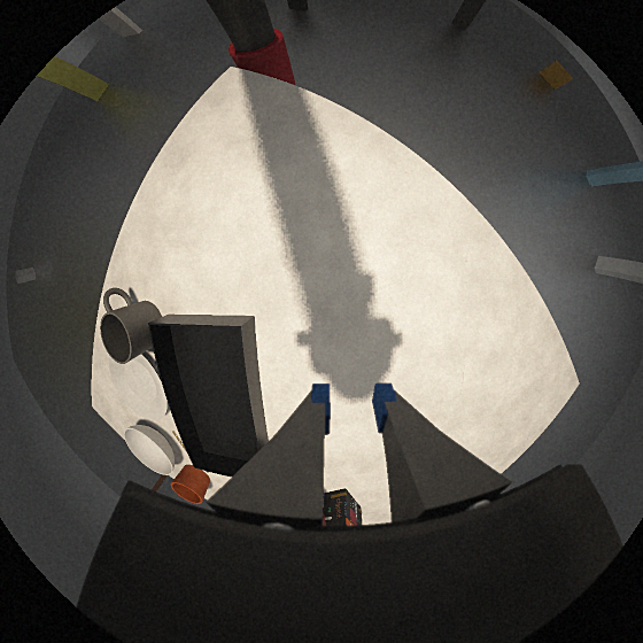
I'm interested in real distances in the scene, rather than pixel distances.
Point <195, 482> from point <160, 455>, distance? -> 12 centimeters
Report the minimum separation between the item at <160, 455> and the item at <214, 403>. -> 6 centimeters
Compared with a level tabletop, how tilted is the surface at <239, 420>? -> 0 deg
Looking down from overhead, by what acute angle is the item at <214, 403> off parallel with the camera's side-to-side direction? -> 89 deg
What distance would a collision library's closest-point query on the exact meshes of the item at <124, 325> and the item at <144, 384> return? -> 1 centimeter
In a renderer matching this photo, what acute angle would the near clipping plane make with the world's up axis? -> 74 deg
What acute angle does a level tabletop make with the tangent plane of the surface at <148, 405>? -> 22 deg
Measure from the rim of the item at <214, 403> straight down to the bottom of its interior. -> 5 centimeters
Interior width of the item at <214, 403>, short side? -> 14 centimeters
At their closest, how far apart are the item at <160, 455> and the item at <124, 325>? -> 18 centimeters
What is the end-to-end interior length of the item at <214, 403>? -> 28 centimeters
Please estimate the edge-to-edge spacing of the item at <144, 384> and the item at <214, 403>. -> 3 centimeters
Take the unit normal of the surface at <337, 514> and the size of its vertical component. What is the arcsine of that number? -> 0 deg
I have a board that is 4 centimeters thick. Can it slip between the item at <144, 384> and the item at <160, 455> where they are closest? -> No
